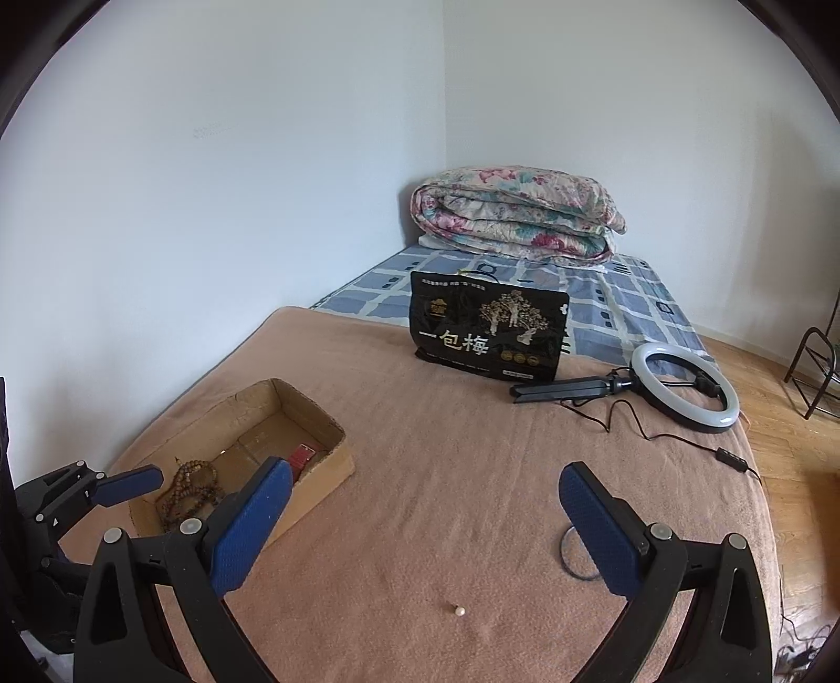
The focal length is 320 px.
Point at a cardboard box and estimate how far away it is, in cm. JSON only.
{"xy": [269, 418], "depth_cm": 41.6}
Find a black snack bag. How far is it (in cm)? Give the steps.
Location: (476, 326)
Endpoints: (409, 315), (563, 340)
Size in the image = √((563 − 409)² + (340 − 315)²) = 156 px
Real size ≈ 23.5 cm
Depth = focal length × real size ÷ size in the image = 320 × 23.5 ÷ 156 = 48.2 cm
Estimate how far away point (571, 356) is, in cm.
53.4
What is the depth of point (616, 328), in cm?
66.2
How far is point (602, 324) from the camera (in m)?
0.68
